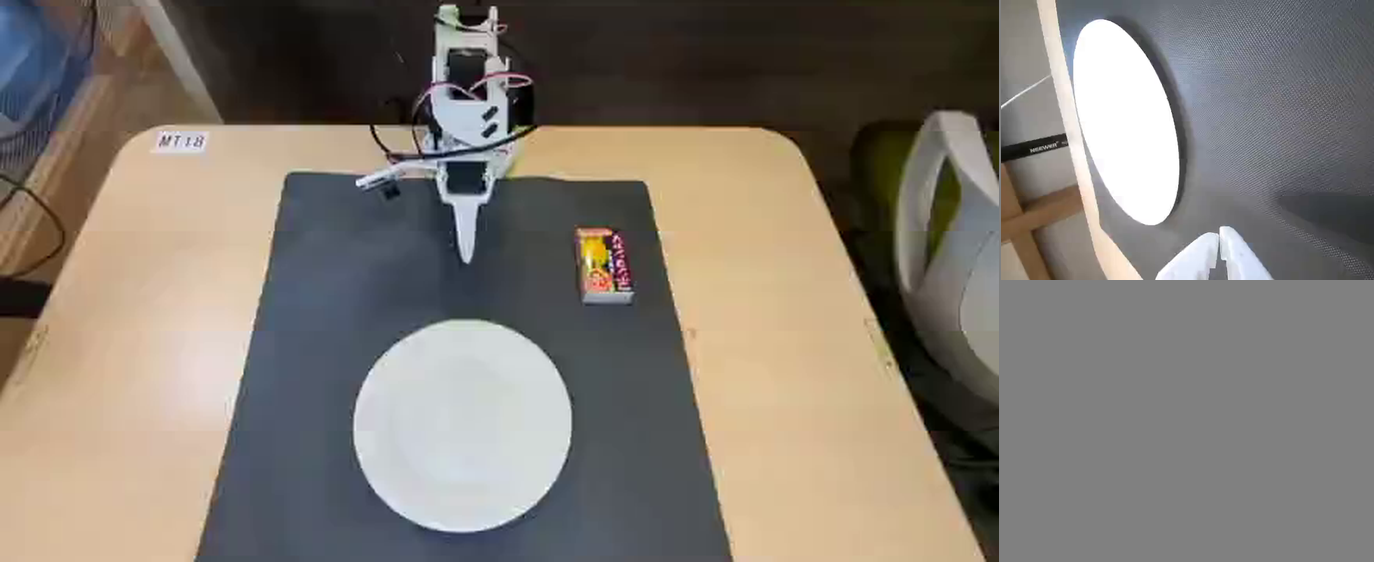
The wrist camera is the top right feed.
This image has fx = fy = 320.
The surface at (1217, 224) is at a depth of 17.9 centimeters.
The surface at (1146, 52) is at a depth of 17.3 centimeters.
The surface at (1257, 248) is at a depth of 16.1 centimeters.
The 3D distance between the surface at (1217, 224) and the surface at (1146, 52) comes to 10.6 centimeters.
